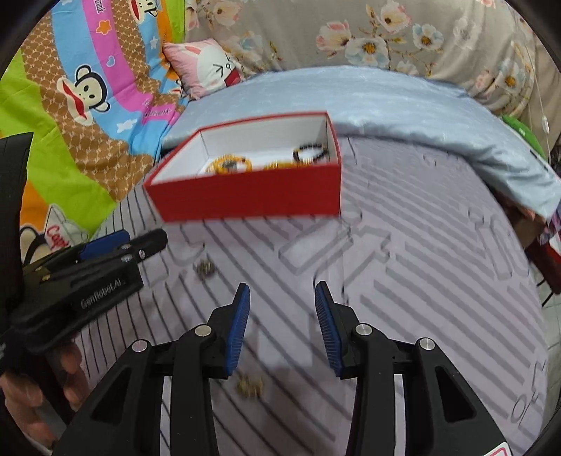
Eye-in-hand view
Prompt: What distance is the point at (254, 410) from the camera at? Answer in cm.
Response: 11.6 centimetres.

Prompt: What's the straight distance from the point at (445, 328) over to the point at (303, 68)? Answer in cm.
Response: 118.5 centimetres.

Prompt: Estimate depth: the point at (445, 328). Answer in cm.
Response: 12.7 centimetres.

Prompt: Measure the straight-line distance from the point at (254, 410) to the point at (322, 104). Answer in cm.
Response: 54.1 centimetres.

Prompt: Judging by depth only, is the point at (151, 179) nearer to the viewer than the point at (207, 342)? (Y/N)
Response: N.

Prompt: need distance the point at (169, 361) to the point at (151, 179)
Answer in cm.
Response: 24.3 centimetres.

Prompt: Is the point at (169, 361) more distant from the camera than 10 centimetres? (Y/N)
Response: N.

